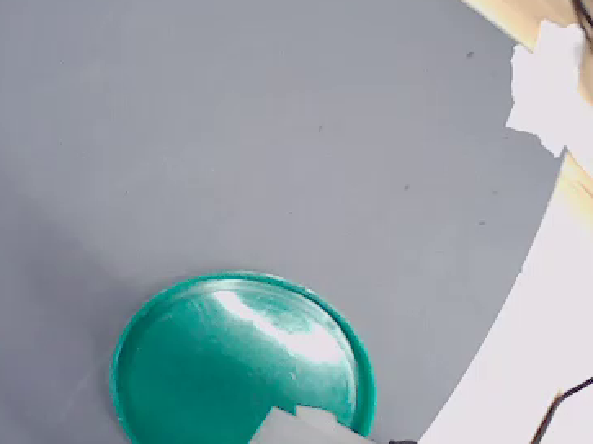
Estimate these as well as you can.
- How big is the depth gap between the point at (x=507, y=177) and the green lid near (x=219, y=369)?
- About 2.1 centimetres.
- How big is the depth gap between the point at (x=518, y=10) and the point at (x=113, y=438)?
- About 3.7 centimetres.
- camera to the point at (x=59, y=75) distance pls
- About 14.5 centimetres.
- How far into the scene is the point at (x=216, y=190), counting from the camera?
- About 14.7 centimetres.
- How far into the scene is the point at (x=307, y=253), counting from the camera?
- About 14.7 centimetres.
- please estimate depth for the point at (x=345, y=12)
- About 15.9 centimetres.
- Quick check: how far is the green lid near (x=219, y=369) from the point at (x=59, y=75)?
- About 12.2 centimetres.
